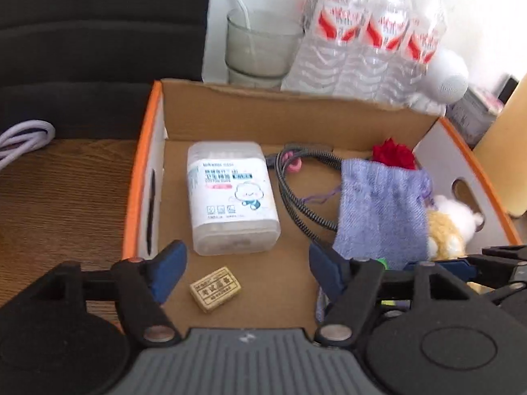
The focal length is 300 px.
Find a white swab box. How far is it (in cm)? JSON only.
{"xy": [230, 198], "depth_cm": 21.8}
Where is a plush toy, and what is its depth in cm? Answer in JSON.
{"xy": [448, 224], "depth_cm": 21.5}
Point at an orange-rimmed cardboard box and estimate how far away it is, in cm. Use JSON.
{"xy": [147, 127], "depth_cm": 21.0}
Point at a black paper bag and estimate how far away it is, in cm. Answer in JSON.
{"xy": [89, 2], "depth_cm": 19.4}
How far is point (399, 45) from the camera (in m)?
0.33
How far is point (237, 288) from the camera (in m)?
0.20
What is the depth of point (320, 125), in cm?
30.8
